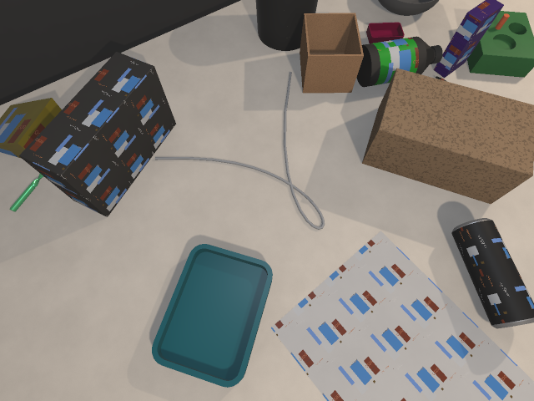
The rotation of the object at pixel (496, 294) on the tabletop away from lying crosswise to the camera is 80°.
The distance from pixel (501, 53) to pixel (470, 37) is 3.8 inches.
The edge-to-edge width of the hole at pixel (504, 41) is 1.6 inches.
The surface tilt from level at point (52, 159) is 0°.
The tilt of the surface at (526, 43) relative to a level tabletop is 0°.
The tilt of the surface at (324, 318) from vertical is 90°.
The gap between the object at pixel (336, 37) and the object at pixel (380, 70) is 0.3 inches.
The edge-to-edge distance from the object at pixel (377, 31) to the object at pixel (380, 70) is 1.8 inches.
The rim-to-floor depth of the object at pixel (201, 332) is 0.6 inches.
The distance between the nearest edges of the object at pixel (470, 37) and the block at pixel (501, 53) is 0.3 inches.
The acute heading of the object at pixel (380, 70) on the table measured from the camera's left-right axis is 13°.
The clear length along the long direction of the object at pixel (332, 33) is 3.7 inches.
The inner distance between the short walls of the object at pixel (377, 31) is 2.4 inches.
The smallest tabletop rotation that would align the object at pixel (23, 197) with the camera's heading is 23°.
